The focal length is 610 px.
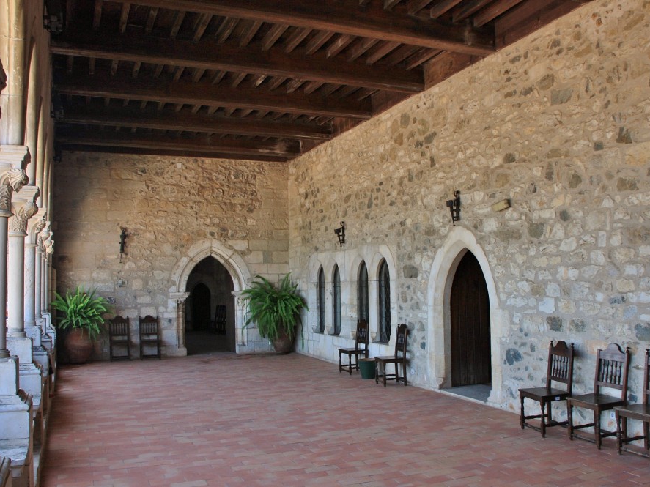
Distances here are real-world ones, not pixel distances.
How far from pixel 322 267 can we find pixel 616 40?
266 inches

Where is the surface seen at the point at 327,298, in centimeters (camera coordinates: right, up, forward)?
(4, -95, 1052)

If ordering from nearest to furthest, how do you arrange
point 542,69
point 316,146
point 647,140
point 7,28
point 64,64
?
point 7,28, point 647,140, point 542,69, point 64,64, point 316,146

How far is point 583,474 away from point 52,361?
6.14 m

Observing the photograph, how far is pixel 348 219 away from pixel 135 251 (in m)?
4.21

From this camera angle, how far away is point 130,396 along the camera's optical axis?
7.28 m

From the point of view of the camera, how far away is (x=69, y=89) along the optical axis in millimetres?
7284

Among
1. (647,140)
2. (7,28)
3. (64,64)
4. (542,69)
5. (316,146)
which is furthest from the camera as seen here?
(316,146)

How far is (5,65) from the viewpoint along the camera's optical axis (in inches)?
149

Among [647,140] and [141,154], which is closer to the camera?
[647,140]

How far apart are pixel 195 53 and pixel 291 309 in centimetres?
588

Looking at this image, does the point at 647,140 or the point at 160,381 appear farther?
the point at 160,381

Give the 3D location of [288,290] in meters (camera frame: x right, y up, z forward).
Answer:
(-0.71, -0.91, 11.81)

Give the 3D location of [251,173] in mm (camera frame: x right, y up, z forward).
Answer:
(-1454, 1381, 12115)

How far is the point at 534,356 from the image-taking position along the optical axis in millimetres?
5769

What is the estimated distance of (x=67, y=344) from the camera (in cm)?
1034

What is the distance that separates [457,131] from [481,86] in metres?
0.58

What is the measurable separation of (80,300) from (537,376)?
303 inches

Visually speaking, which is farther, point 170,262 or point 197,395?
point 170,262

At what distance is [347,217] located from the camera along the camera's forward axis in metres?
9.71

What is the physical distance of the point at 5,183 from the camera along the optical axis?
3.57 m

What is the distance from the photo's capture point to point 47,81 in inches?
250

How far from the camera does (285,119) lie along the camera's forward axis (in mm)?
9850
